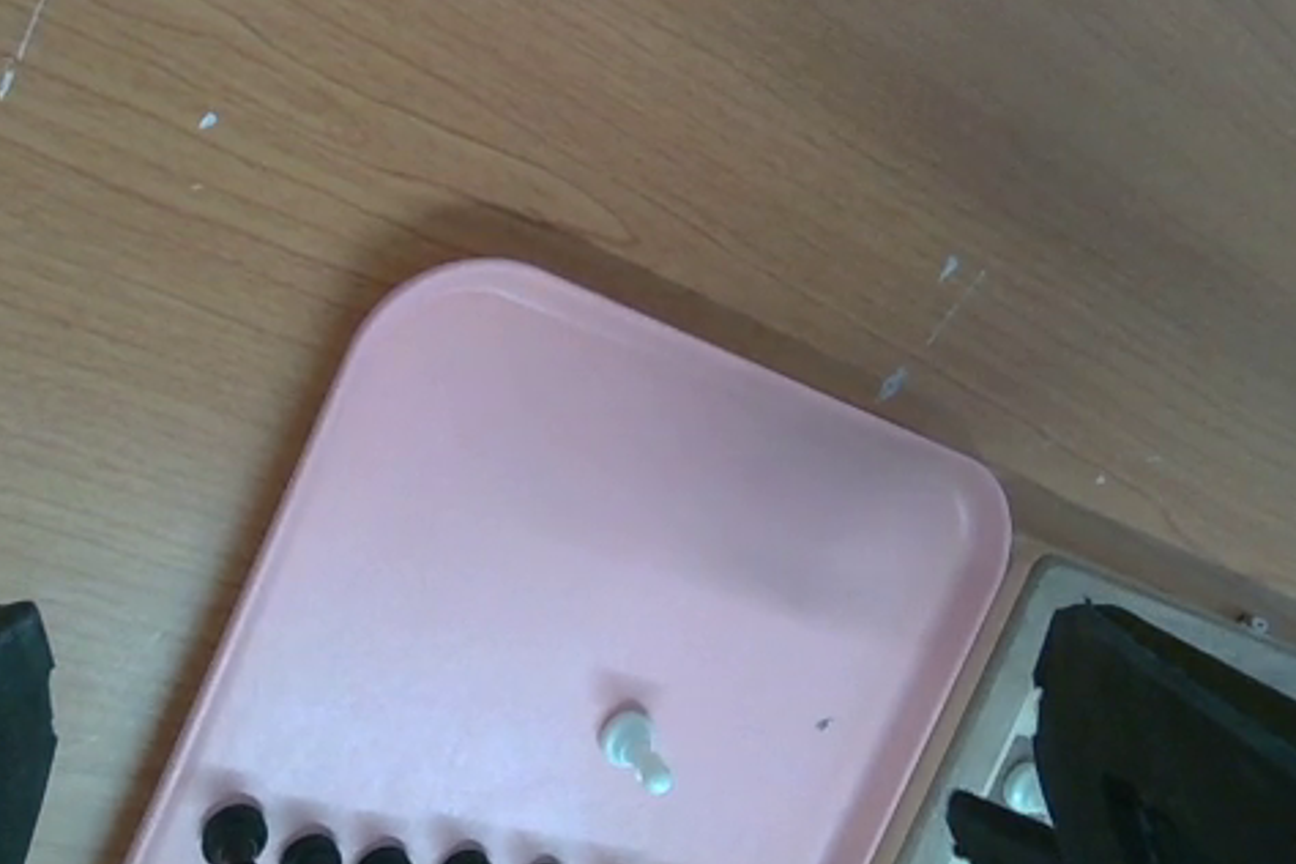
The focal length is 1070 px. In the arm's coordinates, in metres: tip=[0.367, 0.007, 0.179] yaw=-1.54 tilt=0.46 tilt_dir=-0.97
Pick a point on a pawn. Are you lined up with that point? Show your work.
Pawn: pixel (313, 857)
Where the gripper would land: (269, 313)
Offset right in the picture ~ 0.003 m
Offset up in the picture ~ -0.140 m
Picture right, in the arm's axes = (cos(yaw), sin(yaw)) = (cos(-1.54), sin(-1.54)) = (0.031, -1.000)
Picture up, in the arm's axes = (-sin(yaw), cos(yaw)) = (1.000, 0.031)
Move = offset right * picture right + offset up * picture up = 0.003 * (0.031, -1.000) + (-0.140) * (1.000, 0.031) = (-0.140, -0.007) m
Target = tip + move = (0.367, 0.007) + (-0.140, -0.007) = (0.227, 0.000) m
Length of the move = sqrt((-0.140)**2 + (-0.007)**2) = 0.140 m
Lined up (within 0.02 m)? 0.140 >= 0.02, so no
